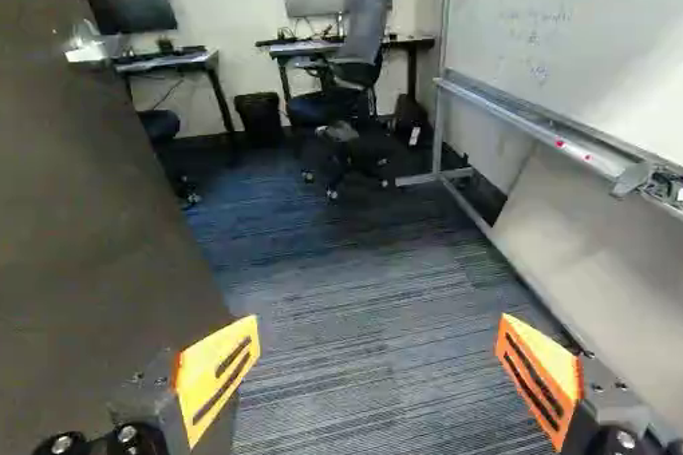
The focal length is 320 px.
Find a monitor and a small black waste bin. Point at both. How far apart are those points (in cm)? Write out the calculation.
Monitor: pixel (127, 0), depth ≈ 215.1 cm
Small black waste bin: pixel (256, 107), depth ≈ 267.4 cm
Difference across the image ≈ 88.9 cm
Depth difference = 267.4 - 215.1 = 52.3 cm
Straight-line distance = √(difference across the image² + depth difference²) = √(88.9² + 52.3²) = 103.1 cm
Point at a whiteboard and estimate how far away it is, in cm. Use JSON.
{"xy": [640, 27], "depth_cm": 70.2}
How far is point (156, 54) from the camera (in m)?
2.439
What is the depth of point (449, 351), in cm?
117.7
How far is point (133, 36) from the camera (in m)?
2.378
